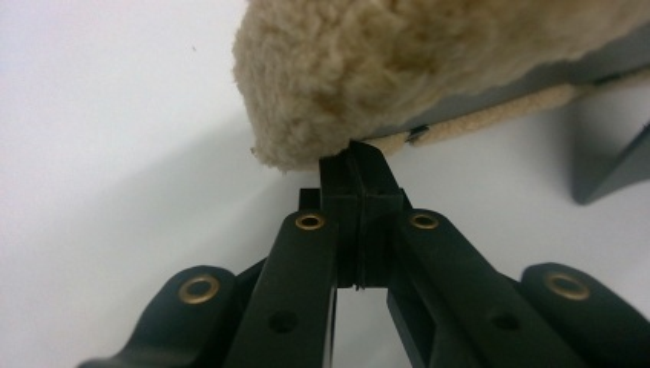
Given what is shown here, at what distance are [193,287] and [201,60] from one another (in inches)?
4.87

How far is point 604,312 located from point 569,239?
10.1 centimetres

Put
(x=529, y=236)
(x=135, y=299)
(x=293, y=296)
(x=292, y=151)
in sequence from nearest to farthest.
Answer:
1. (x=293, y=296)
2. (x=292, y=151)
3. (x=135, y=299)
4. (x=529, y=236)

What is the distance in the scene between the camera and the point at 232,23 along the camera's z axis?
6.37 inches

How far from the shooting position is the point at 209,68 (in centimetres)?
15.2

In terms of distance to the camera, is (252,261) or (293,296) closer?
(293,296)

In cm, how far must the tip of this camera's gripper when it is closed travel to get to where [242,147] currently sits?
5.2

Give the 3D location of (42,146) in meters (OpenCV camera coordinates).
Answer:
(-0.114, -0.015, 0.133)

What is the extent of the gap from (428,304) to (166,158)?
11.7 cm

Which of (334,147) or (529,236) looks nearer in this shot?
(334,147)

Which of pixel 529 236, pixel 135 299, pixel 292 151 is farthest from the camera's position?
pixel 529 236

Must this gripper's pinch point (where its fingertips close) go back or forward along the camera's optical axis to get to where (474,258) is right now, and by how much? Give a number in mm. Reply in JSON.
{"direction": "back", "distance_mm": 43}

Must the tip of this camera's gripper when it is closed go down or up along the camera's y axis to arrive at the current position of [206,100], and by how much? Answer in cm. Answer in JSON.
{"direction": "up", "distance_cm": 3.2}

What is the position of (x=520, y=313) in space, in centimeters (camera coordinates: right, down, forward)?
(3.1, 2.0, 5.2)

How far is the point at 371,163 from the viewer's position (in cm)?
9.5

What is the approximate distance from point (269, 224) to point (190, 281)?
2.66 inches

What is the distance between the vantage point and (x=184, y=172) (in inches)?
5.28

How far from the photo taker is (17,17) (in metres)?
0.153

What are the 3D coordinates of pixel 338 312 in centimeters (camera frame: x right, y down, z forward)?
(0.5, 4.7, 12.1)

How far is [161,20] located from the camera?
0.522 feet

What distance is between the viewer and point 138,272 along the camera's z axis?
0.120 m

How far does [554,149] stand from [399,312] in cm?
12.5

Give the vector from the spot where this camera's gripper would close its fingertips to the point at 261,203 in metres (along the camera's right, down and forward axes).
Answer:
(-0.030, 0.012, 0.025)

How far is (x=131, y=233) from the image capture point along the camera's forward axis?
0.408 feet

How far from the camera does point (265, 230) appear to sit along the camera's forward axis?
0.129 meters

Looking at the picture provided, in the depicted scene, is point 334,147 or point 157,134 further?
point 157,134

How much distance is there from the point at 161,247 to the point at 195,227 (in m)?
0.014
